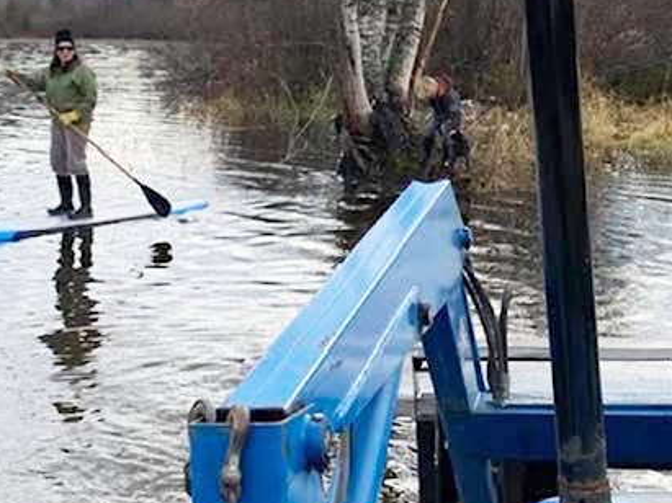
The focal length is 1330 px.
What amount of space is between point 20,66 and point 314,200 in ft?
140

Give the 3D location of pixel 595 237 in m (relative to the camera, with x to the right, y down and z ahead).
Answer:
(2.40, -0.13, 12.24)

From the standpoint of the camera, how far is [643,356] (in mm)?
4437

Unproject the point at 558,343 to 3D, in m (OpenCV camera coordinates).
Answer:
(0.30, 0.12, 1.77)

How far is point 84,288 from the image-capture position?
1020 centimetres

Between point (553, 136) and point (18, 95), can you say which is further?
point (18, 95)

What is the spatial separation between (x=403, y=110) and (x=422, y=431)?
40.9 feet

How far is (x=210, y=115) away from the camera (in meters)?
28.2

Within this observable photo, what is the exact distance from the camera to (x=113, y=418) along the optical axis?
22.8 feet

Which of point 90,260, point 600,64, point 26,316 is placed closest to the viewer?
point 26,316

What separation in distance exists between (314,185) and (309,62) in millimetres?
12648

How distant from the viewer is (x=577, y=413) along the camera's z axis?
176 centimetres

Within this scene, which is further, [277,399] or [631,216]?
[631,216]

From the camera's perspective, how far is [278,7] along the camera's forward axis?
1129 inches

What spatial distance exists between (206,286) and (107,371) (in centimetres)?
240

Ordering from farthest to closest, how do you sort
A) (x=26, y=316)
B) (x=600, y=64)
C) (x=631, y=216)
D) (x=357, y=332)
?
(x=600, y=64) → (x=631, y=216) → (x=26, y=316) → (x=357, y=332)

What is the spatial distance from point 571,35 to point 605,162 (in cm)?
1728

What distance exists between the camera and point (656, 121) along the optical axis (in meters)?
22.0

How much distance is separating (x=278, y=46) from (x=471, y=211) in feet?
51.1

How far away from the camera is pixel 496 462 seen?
11.9 feet

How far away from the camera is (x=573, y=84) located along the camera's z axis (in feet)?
5.32

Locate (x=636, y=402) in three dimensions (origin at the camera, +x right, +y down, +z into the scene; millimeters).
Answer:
(781, 391, 3471)
